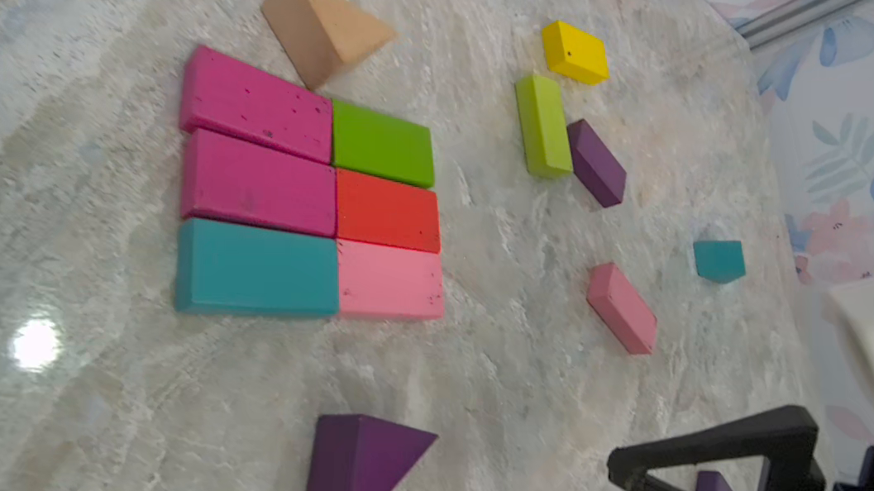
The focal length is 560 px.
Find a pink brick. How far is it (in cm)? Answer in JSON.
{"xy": [240, 100], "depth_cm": 21.4}
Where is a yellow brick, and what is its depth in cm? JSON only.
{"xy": [575, 52], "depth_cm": 39.8}
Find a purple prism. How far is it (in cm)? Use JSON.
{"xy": [366, 451], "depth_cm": 20.1}
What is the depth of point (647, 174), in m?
0.47
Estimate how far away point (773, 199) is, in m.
0.68
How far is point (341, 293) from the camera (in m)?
0.23
